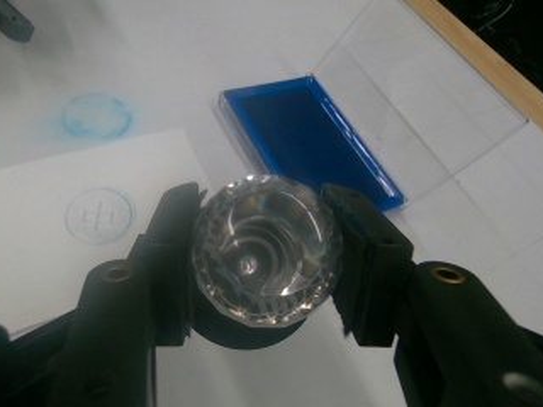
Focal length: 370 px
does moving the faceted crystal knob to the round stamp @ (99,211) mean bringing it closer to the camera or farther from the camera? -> farther
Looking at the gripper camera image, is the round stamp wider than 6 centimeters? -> no
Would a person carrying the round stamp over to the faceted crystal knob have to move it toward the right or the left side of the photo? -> right
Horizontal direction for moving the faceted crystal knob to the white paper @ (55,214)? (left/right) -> left
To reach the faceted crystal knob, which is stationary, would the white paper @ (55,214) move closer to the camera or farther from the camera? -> closer
